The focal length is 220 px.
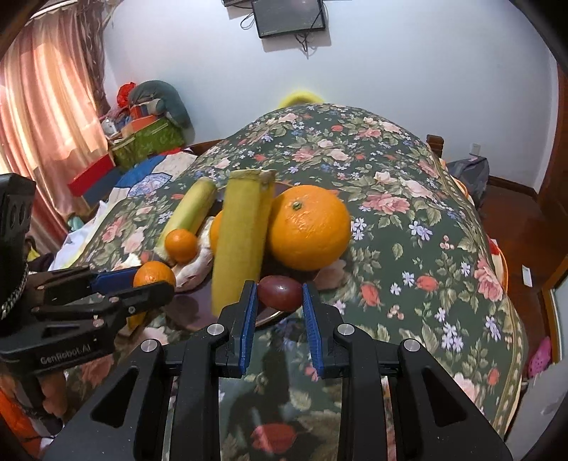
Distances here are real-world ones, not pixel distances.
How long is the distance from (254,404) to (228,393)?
20 millimetres

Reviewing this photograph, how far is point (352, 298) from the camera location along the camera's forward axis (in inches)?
6.62

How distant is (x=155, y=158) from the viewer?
0.96 m

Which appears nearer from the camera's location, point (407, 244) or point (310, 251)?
point (310, 251)

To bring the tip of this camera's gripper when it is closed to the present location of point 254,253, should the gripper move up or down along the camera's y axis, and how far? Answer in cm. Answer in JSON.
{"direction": "up", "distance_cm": 2.4}

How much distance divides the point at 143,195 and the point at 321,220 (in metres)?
0.36

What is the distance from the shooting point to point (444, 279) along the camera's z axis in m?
0.17

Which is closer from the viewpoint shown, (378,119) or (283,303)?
(283,303)

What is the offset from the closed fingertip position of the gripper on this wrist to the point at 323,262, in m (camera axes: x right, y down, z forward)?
(0.031, -0.017, 0.023)

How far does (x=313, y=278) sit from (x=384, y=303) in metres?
0.07

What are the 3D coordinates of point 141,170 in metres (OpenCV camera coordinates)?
(-0.671, -0.321, 0.896)

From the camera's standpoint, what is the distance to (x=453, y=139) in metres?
1.01

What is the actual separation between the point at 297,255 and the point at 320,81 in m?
1.35

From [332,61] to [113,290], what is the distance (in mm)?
1419

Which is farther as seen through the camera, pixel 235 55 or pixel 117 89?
pixel 117 89

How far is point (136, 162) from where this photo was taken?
131.5 centimetres

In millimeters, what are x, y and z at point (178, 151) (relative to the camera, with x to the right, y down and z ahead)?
(-492, -418, 961)

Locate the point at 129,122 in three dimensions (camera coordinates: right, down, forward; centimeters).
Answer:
(-110.6, -84.7, 120.5)

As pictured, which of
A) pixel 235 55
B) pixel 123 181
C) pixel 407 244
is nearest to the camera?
pixel 407 244

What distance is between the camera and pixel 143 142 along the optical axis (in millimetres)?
1226

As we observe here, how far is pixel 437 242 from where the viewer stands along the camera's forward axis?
0.622 feet

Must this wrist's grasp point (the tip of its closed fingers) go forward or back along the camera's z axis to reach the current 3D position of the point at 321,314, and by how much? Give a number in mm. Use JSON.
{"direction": "back", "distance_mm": 42}

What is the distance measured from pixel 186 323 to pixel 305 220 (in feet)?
0.42

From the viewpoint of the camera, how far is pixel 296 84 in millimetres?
1130

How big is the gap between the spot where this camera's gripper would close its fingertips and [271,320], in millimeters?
44

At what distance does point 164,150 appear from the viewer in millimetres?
1396

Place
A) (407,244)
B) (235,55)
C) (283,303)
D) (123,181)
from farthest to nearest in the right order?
(235,55), (123,181), (407,244), (283,303)
